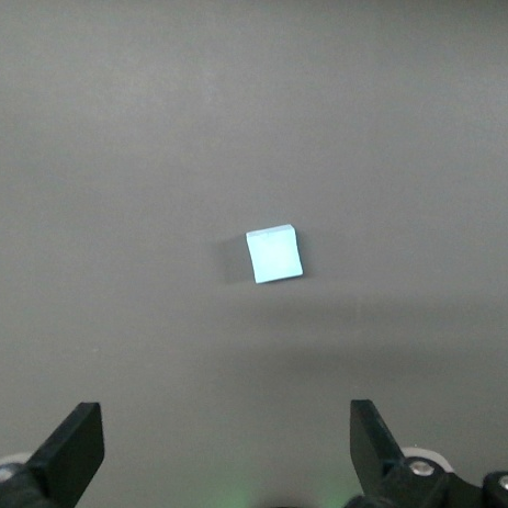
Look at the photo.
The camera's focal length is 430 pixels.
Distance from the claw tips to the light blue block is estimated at 38.4 centimetres.
